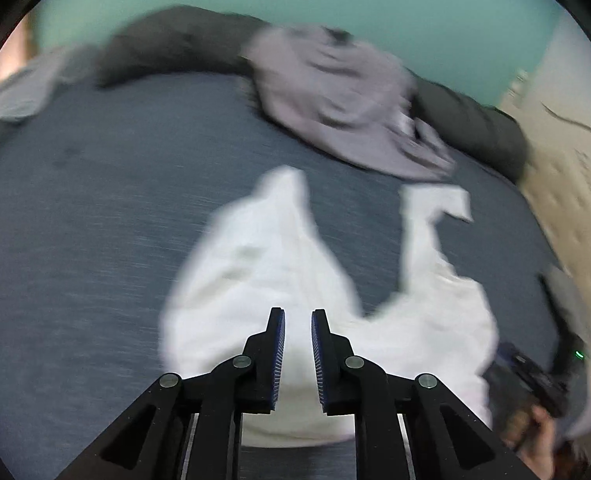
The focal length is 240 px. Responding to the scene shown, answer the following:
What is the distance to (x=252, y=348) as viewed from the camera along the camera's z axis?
86mm

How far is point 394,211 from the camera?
1.211 ft

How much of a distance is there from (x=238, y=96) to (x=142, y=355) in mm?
518

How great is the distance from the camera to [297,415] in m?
0.17

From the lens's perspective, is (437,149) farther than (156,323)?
Yes

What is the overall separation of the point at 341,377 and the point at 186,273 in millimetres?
195

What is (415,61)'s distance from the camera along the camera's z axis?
705mm

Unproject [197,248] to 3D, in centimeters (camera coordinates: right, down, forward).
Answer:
(-10.4, 0.9, 24.1)

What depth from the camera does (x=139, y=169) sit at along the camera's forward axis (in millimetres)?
280

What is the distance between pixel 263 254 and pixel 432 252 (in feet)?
0.85

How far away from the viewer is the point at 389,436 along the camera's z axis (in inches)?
1.63

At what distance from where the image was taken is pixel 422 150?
491 mm

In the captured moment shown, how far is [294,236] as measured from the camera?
0.28m

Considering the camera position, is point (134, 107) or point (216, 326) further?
point (134, 107)

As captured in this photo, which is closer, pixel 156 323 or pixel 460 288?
pixel 156 323

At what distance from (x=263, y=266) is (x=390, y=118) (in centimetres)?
45.2

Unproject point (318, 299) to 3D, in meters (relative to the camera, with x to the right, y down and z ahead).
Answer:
(0.024, 0.061, 0.242)

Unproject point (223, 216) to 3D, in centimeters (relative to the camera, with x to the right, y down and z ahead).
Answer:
(-8.4, -2.8, 27.3)

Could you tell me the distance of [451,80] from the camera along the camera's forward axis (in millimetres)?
716

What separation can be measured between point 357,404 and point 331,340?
33 millimetres

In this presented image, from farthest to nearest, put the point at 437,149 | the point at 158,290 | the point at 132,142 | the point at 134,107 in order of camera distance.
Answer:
the point at 437,149 > the point at 134,107 > the point at 132,142 > the point at 158,290

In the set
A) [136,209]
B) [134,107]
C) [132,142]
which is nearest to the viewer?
[136,209]

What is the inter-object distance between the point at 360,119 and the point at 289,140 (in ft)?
0.52
